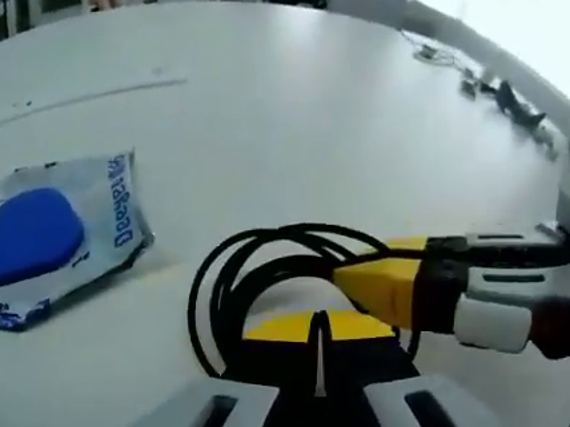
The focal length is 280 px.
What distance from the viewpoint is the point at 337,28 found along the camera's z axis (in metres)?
0.68

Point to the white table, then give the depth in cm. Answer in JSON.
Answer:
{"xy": [296, 103], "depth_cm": 32.8}

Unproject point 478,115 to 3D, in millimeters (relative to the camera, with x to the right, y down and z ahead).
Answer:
(428, -213, 490)

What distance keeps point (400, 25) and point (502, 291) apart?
152.5 centimetres

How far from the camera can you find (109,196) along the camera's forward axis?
177 mm

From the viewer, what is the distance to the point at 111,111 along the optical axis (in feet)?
0.84

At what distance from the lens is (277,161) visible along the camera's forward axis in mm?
253

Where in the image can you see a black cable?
(256, 276)

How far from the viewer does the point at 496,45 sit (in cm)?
136.0

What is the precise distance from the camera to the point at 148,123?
254mm

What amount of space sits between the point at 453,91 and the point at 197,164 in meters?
0.64

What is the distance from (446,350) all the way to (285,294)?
0.408 ft

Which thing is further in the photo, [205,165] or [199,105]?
[199,105]

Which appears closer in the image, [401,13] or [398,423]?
[398,423]

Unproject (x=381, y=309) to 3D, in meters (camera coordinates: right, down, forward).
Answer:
(0.043, 0.044, 0.118)

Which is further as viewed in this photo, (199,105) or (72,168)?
(199,105)

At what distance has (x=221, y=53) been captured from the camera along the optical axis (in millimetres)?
394

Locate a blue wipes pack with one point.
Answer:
(39, 238)

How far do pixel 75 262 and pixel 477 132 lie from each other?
0.59m

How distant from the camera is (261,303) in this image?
16.9 cm
